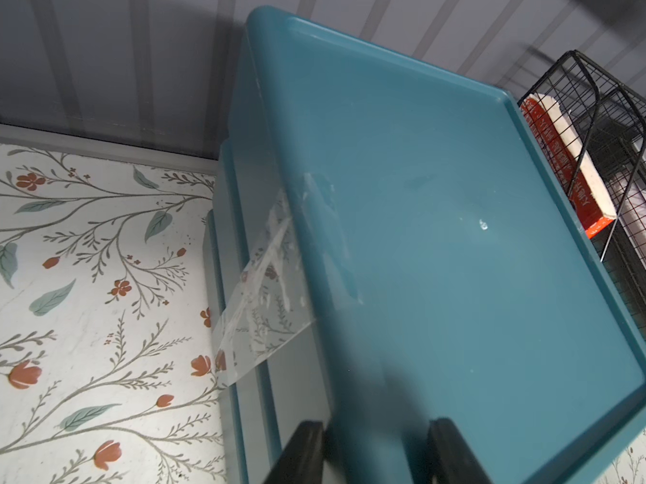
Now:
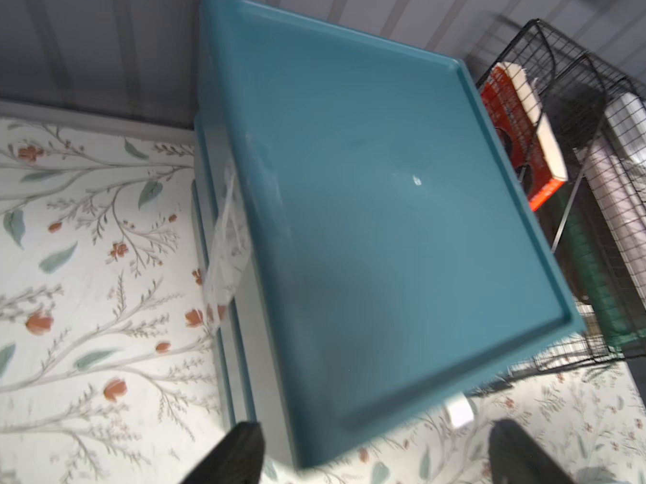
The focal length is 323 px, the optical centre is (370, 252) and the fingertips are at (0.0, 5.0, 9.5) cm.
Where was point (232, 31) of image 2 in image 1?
[283, 52]
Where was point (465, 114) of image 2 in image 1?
[519, 151]
